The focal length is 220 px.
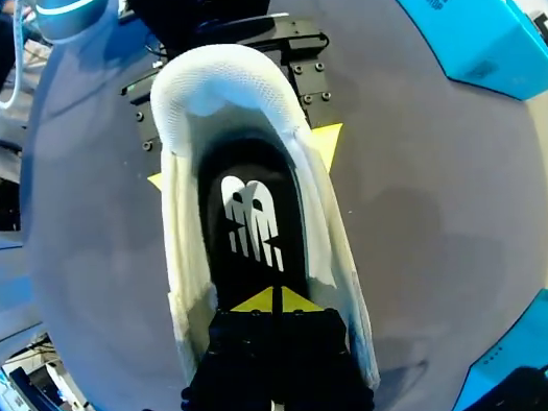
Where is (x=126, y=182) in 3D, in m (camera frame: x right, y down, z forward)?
(-0.133, -0.022, 0.167)

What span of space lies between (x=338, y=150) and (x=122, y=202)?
0.19 meters

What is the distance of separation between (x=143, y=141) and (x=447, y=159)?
10.21 inches

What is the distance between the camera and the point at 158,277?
16.3 cm

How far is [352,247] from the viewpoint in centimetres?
16.4

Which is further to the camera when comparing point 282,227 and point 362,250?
point 362,250

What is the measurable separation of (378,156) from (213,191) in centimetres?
13.4

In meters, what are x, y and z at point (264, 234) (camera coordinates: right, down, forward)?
(-0.005, 0.016, 0.122)

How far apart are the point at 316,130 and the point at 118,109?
0.659ft

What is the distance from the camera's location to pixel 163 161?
0.260 feet

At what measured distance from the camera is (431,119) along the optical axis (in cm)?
16.9

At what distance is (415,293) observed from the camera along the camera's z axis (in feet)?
0.53

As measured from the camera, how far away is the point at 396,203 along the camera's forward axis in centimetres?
16.6

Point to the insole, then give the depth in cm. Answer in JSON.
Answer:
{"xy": [255, 222], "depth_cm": 12.2}

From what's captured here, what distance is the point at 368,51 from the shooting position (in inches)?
6.76

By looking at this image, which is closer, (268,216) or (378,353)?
(268,216)

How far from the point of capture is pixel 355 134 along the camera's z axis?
0.17 metres

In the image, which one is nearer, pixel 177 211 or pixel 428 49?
pixel 177 211
